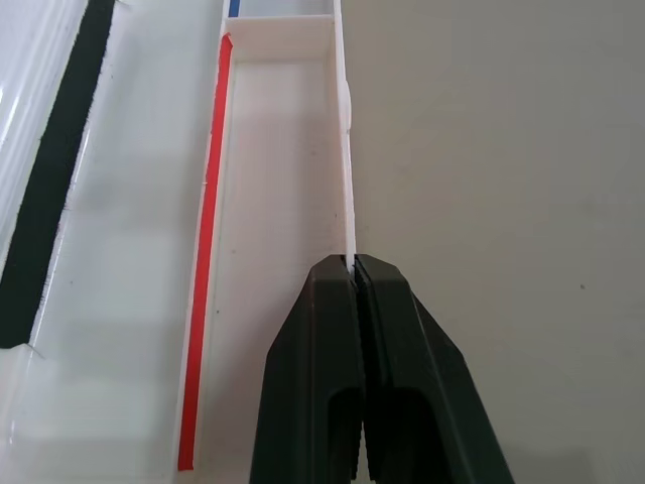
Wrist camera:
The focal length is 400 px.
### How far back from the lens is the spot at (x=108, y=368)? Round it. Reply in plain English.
From the viewpoint of this photo, the spot at (x=108, y=368) is 10 cm away.

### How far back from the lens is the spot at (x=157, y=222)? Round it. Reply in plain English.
From the viewpoint of this photo, the spot at (x=157, y=222) is 12 cm away.

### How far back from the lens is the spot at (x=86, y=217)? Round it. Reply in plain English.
From the viewpoint of this photo, the spot at (x=86, y=217) is 12 cm away.

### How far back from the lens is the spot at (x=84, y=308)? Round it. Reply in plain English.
From the viewpoint of this photo, the spot at (x=84, y=308) is 11 cm away.

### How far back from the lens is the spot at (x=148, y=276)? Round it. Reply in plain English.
From the viewpoint of this photo, the spot at (x=148, y=276) is 11 cm away.

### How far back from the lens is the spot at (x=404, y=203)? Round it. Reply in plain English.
From the viewpoint of this photo, the spot at (x=404, y=203) is 11 cm away.

